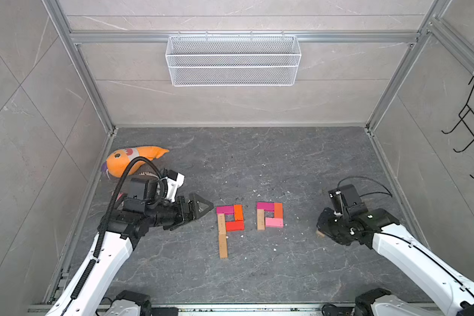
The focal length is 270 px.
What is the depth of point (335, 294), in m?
0.802
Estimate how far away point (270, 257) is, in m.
0.867
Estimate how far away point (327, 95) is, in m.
1.143
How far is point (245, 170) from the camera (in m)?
1.079
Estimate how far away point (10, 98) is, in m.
0.706
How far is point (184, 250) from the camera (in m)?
0.880
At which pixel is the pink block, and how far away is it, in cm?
(270, 222), 92.8 cm
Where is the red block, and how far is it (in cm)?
(237, 224), 93.4 cm
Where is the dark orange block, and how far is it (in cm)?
(278, 209), 96.5 cm
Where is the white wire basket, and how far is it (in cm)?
(217, 66), 95.2 cm
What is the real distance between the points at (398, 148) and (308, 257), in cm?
61.3
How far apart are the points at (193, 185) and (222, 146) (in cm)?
22.2
